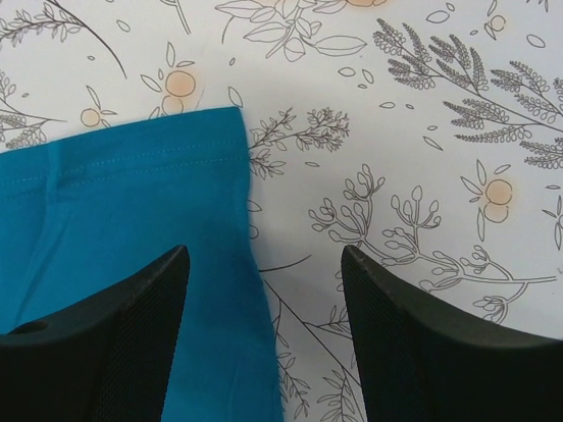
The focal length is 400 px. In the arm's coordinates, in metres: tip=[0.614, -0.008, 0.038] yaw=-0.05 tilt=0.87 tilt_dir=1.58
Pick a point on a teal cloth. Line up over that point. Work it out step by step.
Teal cloth: pixel (53, 222)
Going straight down, the gripper lands at: (267, 247)
Offset right in the picture ≈ -0.094 m
Offset up in the picture ≈ 0.009 m
Picture right, in the arm's axes = (cos(yaw), sin(yaw)) = (cos(-0.05), sin(-0.05)) = (0.999, -0.050)
Picture up, in the arm's axes = (-sin(yaw), cos(yaw)) = (0.050, 0.999)
Move = offset right · picture right + offset up · picture up = -0.094 · (0.999, -0.050) + 0.009 · (0.050, 0.999) = (-0.093, 0.014) m
Target = tip + move = (0.614, -0.008) + (-0.093, 0.014) = (0.521, 0.006) m
Distance to move = √((-0.093)² + 0.014²) = 0.094 m
Lined up already (within 0.02 m)? 0.094 ≥ 0.02, so no
